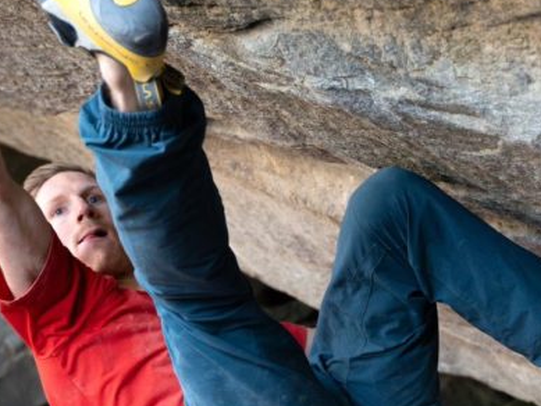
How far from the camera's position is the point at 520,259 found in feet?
7.80

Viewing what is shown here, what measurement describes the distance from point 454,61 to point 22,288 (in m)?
1.23

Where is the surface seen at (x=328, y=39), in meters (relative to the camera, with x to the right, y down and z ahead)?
(0.12, -0.34, 2.28)

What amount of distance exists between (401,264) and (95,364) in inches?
34.5

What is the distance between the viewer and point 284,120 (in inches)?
115

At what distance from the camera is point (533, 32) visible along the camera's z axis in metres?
2.00

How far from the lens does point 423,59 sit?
219 cm

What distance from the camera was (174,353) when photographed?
7.82ft

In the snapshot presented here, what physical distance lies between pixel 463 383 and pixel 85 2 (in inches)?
167

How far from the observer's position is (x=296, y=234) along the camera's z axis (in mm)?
4052

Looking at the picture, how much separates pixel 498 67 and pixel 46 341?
141 cm

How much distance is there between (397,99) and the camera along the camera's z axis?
2325mm

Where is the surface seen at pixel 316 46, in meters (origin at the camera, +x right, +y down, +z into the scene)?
(0.10, -0.33, 2.31)

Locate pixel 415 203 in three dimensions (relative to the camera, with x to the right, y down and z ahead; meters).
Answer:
(0.32, 0.00, 2.46)

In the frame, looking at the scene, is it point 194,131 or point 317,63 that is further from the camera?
point 317,63

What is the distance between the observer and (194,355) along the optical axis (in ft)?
7.72

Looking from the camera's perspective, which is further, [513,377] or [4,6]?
[513,377]

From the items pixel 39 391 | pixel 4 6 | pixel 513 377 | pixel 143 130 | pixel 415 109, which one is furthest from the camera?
pixel 39 391

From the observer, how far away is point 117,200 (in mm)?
1985

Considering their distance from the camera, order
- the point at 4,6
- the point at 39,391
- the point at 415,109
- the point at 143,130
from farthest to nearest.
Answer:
the point at 39,391, the point at 4,6, the point at 415,109, the point at 143,130

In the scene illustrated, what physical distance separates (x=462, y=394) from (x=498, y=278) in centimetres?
340

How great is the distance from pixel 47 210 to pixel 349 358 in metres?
1.06

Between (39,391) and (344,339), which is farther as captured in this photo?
(39,391)
